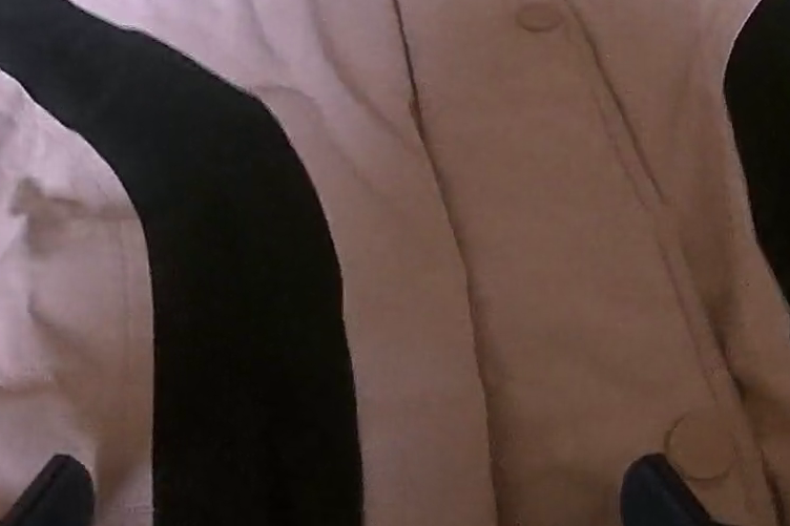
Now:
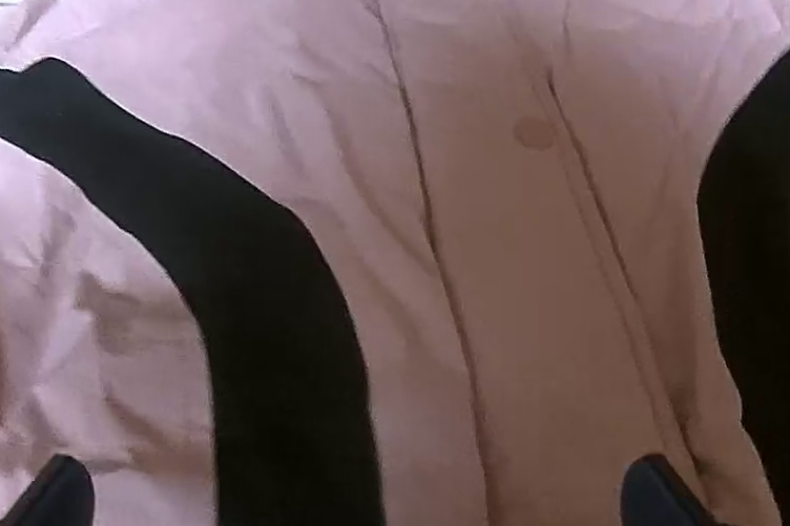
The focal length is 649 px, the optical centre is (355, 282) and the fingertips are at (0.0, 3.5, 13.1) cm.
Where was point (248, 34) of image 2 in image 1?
out of view
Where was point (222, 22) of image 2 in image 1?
out of view
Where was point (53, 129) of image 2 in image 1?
[0, 30]
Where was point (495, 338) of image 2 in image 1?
[496, 237]
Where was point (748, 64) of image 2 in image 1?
out of view
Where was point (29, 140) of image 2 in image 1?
out of view
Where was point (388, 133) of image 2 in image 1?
[371, 18]
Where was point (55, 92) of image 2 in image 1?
out of view
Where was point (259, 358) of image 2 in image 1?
[214, 262]
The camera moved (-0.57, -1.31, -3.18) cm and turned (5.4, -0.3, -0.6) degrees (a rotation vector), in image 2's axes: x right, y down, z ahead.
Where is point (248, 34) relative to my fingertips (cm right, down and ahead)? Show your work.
In image 1: out of view, so can't triangulate
Depth by eye ~ 28.3 cm
Right of the camera ~ -5.0 cm
Down from the camera ~ -11.5 cm
Offset = (right, down, depth) - fingertips = (-5.0, -11.5, 28.3) - (0.0, 3.5, 13.1) = (-5.0, -15.0, 15.2) cm
Between the fingers? no
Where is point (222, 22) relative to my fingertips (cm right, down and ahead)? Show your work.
In image 1: out of view, so can't triangulate
Depth by eye ~ 28.9 cm
Right of the camera ~ -6.4 cm
Down from the camera ~ -12.5 cm
Offset = (right, down, depth) - fingertips = (-6.4, -12.5, 28.9) - (0.0, 3.5, 13.1) = (-6.4, -16.0, 15.8) cm
Between the fingers? no
